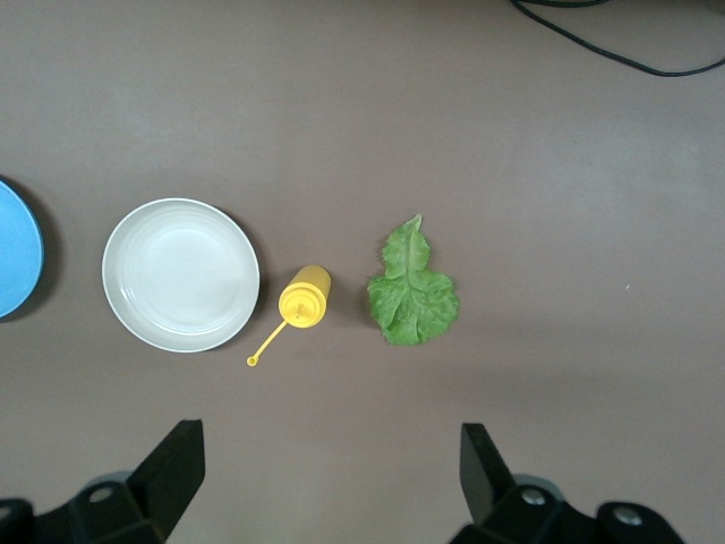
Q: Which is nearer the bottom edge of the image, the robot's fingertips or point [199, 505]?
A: point [199, 505]
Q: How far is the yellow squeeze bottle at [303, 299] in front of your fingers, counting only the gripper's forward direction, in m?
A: 0.272 metres
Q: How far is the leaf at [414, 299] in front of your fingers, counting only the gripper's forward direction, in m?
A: 0.409 metres
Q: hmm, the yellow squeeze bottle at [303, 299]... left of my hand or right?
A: left
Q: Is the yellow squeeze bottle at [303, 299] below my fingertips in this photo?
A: no
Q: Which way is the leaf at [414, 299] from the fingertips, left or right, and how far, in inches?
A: 3.1 inches right
